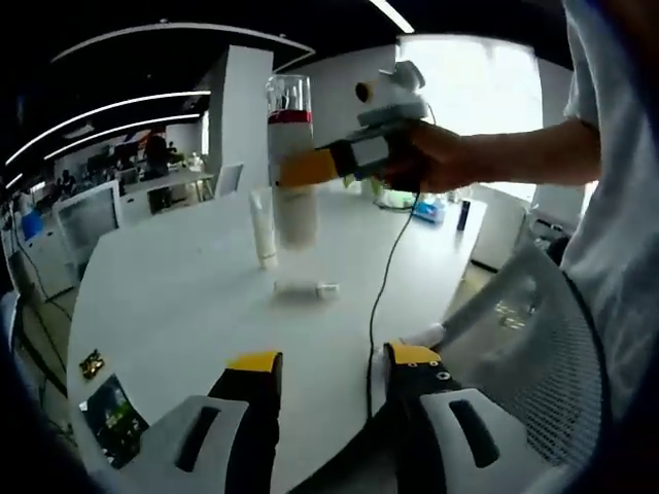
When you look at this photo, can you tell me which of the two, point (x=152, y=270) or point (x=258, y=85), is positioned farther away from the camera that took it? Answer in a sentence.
In terms of distance to the camera, between point (x=152, y=270) and point (x=258, y=85) the larger belongs to point (x=258, y=85).
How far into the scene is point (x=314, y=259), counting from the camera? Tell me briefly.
Point (x=314, y=259) lies at roughly 53.6 cm from the camera.
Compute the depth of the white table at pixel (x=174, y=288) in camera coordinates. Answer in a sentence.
From the lens, the white table at pixel (x=174, y=288) is about 37.8 cm away.
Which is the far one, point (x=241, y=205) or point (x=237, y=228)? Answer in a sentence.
Of point (x=241, y=205) and point (x=237, y=228), the more remote from the camera is point (x=241, y=205).
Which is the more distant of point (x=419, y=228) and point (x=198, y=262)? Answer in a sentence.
Of point (x=419, y=228) and point (x=198, y=262), the more distant from the viewpoint is point (x=419, y=228).
